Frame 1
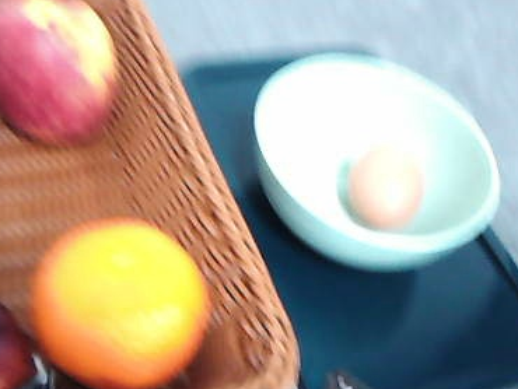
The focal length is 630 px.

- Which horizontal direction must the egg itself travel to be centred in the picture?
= left
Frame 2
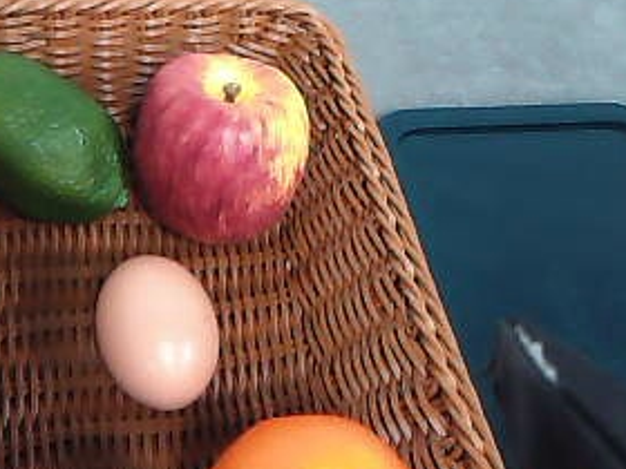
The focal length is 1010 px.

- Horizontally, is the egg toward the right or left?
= left
